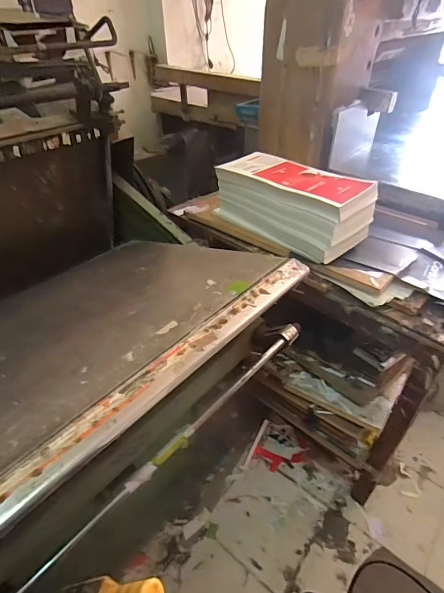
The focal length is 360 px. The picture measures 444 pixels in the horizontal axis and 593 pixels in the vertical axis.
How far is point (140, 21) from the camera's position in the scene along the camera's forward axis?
6.842ft

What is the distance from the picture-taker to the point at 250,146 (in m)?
1.344

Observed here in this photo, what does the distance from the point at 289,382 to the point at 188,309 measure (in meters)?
0.598

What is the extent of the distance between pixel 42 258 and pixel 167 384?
2.116 ft

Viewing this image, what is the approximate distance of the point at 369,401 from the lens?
3.241 ft

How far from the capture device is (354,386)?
40.10 inches

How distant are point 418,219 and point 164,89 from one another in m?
1.814

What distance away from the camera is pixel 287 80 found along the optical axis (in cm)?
114.4

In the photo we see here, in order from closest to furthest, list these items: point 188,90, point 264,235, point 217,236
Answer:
point 264,235, point 217,236, point 188,90

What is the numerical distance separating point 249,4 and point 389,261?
2190 millimetres

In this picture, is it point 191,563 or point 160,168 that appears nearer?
point 191,563

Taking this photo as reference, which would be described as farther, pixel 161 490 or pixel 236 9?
pixel 236 9

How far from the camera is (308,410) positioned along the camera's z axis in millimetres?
1033

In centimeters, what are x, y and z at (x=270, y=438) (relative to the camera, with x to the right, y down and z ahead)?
(18.3, 53.1, 130.7)

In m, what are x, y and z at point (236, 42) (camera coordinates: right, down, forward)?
(0.096, -1.672, 2.380)

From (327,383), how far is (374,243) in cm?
42.7

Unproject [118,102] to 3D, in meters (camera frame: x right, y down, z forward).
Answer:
(-0.629, -1.191, 2.232)

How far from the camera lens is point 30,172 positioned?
0.803 m

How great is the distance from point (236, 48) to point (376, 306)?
7.638 ft

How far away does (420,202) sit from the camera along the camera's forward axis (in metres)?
1.028

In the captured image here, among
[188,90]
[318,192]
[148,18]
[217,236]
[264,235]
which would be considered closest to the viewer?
[318,192]

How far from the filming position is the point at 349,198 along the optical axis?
81.2 cm
